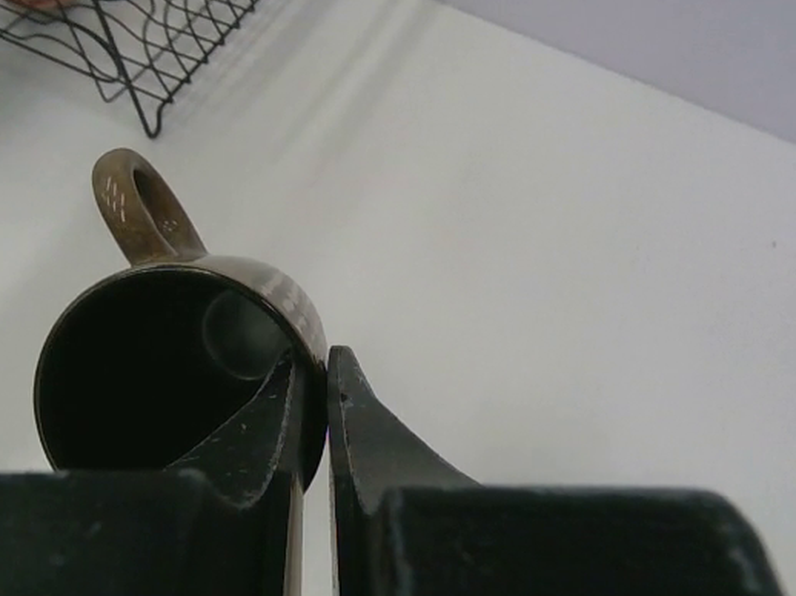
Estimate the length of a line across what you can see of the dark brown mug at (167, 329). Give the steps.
Real size ≈ 5.9 cm
Edges: (73, 303), (323, 374)
Size in pixels = √((323 − 73)² + (374 − 303)²) = 260 px
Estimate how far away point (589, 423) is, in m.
0.395
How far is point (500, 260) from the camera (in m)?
0.454
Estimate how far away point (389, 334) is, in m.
0.420
